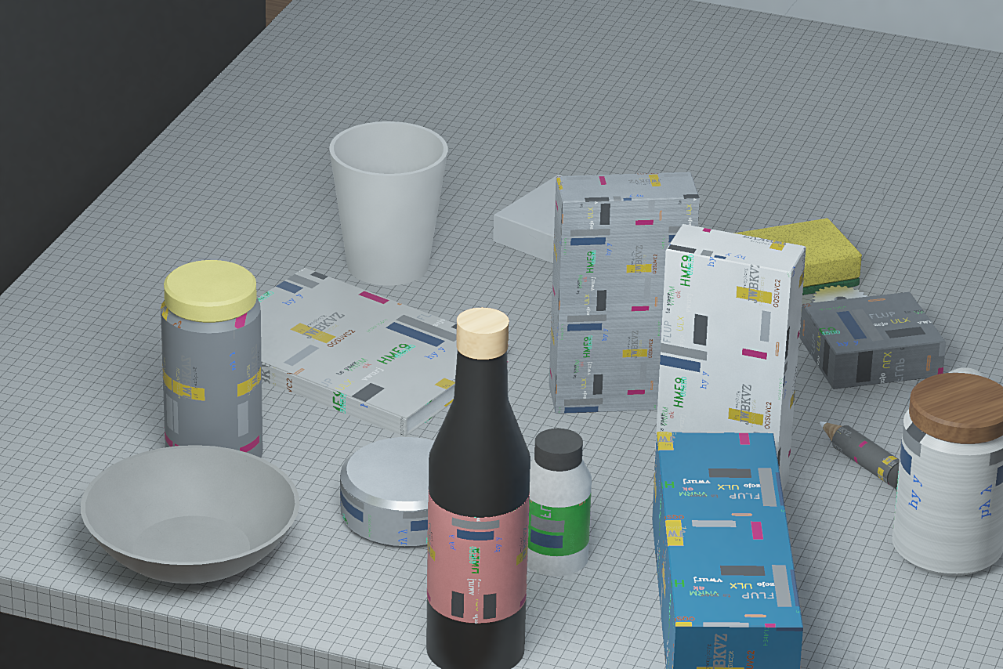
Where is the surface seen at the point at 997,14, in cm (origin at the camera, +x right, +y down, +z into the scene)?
(40.6, -26.2, 284.3)

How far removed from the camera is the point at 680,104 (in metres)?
2.762

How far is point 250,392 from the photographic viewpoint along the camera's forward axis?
2246mm

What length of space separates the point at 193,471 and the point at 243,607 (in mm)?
125

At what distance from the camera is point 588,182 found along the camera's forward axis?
2.294m

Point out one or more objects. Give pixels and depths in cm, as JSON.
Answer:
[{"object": "can", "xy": [388, 491], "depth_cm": 220.1}, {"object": "cup", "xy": [388, 198], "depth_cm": 245.3}]

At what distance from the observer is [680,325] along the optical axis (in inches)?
87.12

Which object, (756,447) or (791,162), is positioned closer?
(756,447)

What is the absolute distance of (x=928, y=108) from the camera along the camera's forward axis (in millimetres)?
2766

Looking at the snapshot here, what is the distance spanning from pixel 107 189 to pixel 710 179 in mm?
458

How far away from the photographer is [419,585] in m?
2.173

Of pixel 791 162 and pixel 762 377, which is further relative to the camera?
pixel 791 162

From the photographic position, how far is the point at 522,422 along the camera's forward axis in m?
2.343

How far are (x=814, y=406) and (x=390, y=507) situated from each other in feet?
1.116

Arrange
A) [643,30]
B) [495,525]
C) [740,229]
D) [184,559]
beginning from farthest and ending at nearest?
[643,30], [740,229], [184,559], [495,525]

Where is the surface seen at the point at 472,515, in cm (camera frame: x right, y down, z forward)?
(-1.7, 10.6, 203.2)

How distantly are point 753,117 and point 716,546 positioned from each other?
717 mm

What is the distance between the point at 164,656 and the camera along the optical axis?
3173 millimetres
